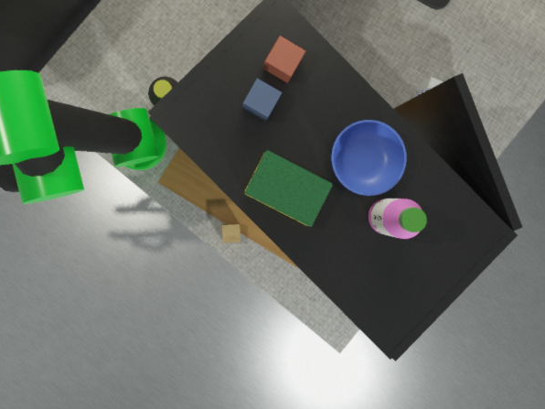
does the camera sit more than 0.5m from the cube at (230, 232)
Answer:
Yep.
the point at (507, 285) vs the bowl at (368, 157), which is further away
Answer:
point at (507, 285)
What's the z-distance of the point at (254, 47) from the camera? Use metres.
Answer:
0.759
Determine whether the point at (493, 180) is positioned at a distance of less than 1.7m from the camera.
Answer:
Yep.
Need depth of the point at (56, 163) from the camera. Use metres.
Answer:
0.658
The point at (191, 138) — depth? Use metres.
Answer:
0.753
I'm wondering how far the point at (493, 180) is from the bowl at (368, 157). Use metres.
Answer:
0.185
